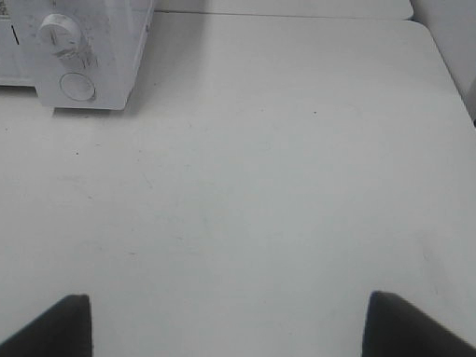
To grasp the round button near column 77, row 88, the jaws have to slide left.
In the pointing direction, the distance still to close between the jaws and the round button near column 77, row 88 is 41.2 centimeters.
